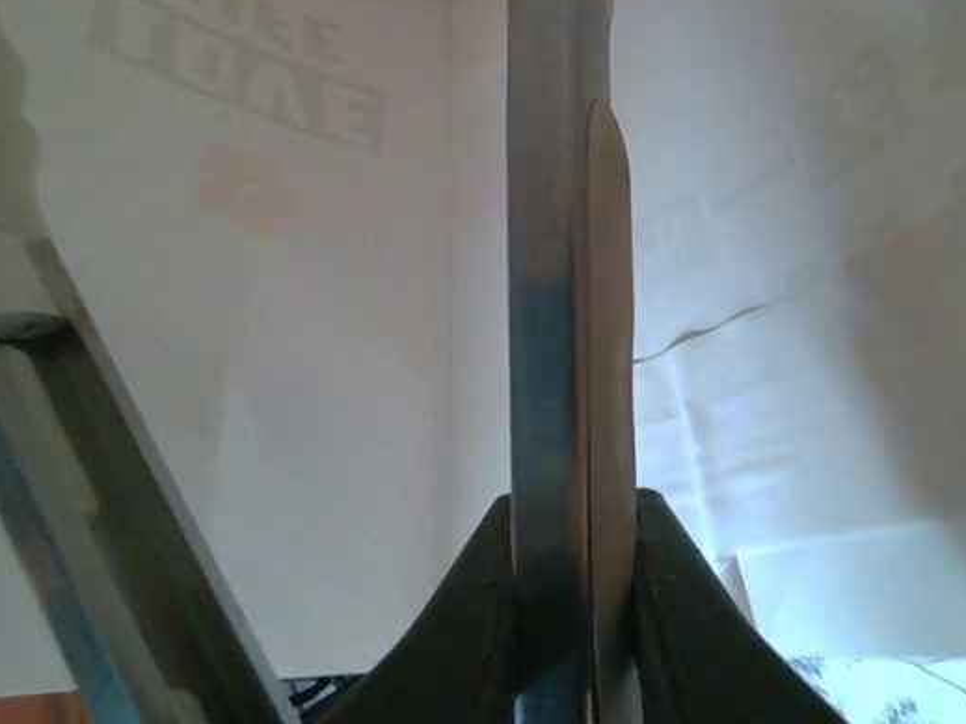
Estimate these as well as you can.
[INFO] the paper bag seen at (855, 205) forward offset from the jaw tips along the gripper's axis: 11.3 centimeters.
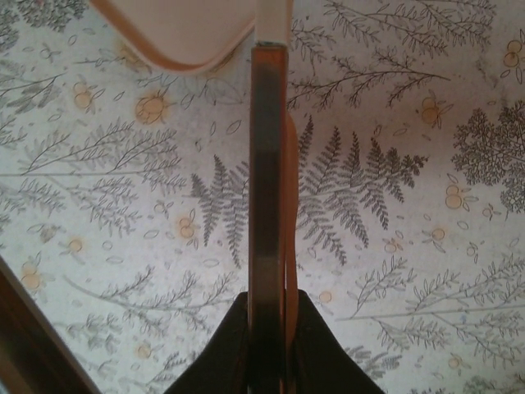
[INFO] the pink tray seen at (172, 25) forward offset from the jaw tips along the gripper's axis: 15.4 centimeters.
